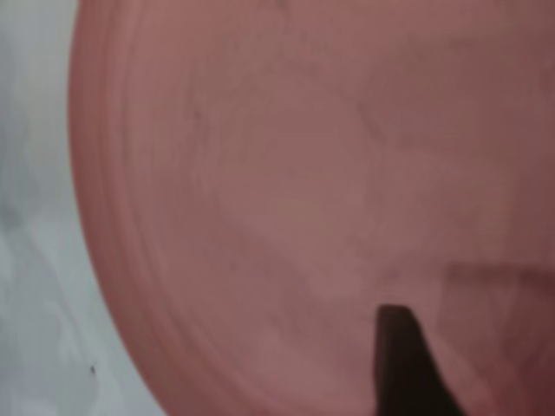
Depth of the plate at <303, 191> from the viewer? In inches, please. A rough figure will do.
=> 7 in.
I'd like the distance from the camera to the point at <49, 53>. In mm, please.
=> 262 mm.
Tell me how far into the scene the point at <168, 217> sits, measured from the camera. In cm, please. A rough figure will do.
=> 22 cm.
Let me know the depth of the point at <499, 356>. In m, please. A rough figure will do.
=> 0.13 m.
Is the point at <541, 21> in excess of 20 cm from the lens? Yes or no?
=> No.
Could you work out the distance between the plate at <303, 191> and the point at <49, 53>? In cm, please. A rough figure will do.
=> 17 cm.
